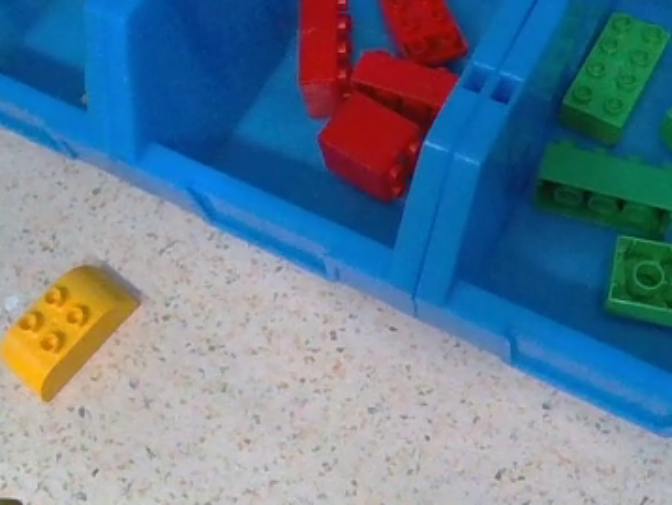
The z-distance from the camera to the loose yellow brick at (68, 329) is 0.348 meters.
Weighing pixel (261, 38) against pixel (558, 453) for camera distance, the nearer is pixel (558, 453).
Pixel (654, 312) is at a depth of 0.306 meters.
